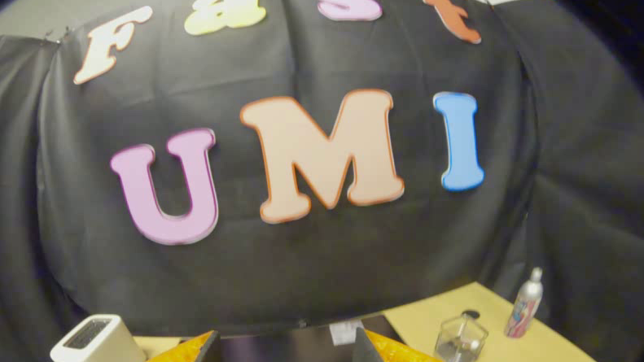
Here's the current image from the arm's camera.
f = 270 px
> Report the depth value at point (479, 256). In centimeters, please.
~70.9 cm
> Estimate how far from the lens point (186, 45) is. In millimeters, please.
~563 mm
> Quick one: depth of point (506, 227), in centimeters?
~73.6 cm
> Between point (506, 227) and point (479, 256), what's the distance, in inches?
~6.4 in
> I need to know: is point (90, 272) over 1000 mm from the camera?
no
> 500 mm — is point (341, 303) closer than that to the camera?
no
